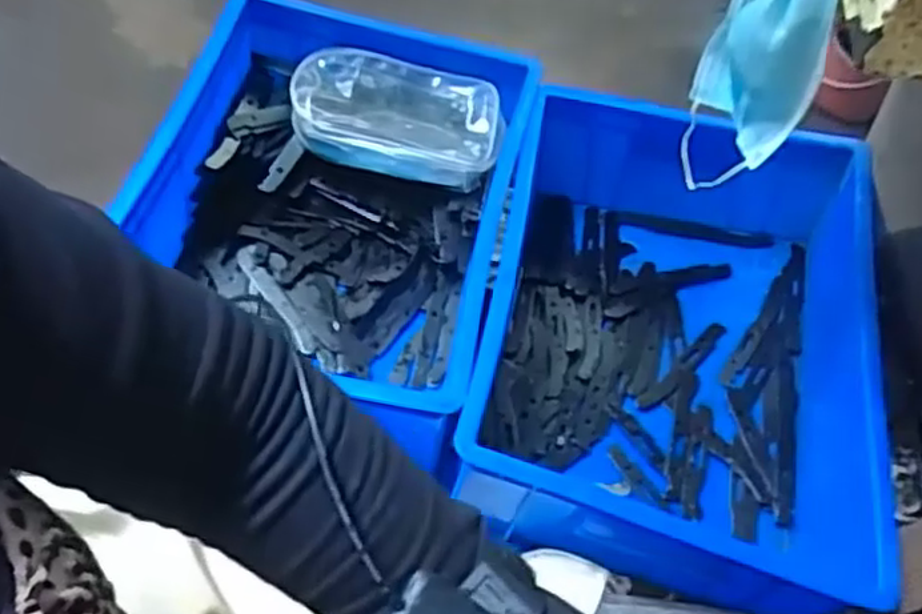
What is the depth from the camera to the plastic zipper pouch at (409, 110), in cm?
80.1
